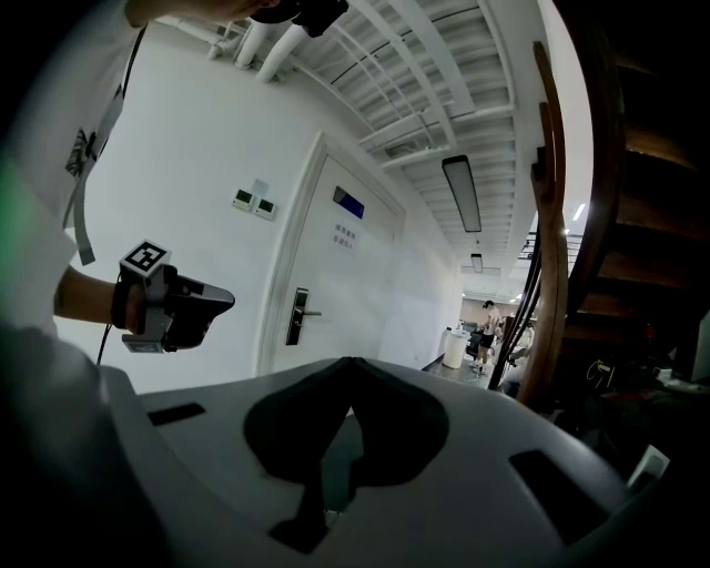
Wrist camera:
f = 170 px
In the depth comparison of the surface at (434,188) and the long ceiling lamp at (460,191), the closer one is the long ceiling lamp at (460,191).
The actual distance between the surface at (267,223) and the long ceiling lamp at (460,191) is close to 157 cm.
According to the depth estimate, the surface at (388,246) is 149 cm from the camera.
